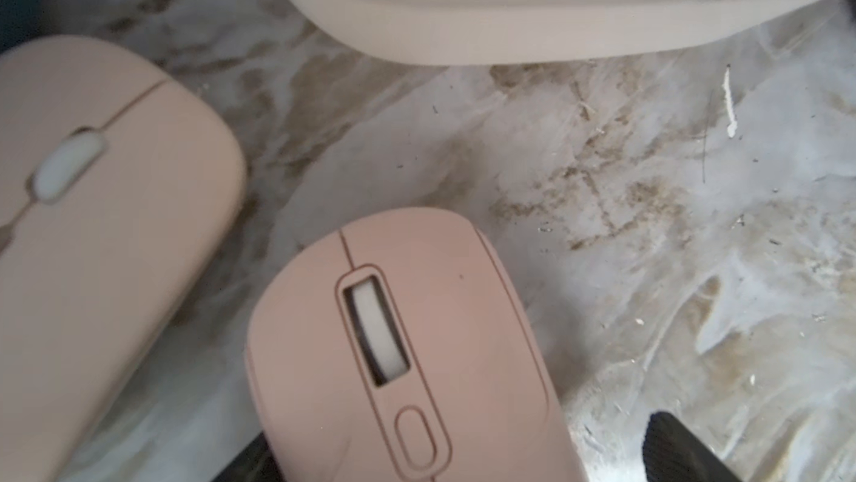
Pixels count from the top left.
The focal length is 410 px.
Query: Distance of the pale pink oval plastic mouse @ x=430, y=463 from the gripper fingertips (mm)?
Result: 27 mm
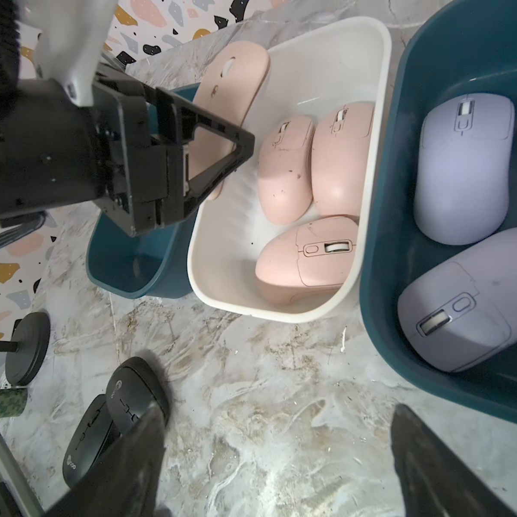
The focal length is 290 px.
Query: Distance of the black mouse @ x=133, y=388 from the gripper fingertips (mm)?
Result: 280 mm
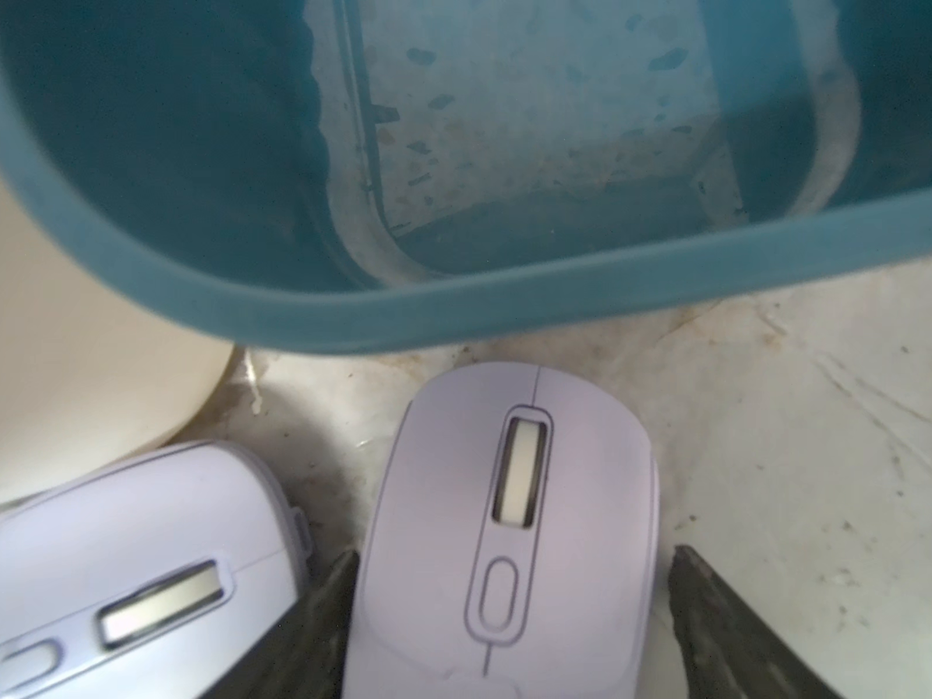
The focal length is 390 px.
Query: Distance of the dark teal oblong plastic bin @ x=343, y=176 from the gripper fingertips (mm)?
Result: 106 mm
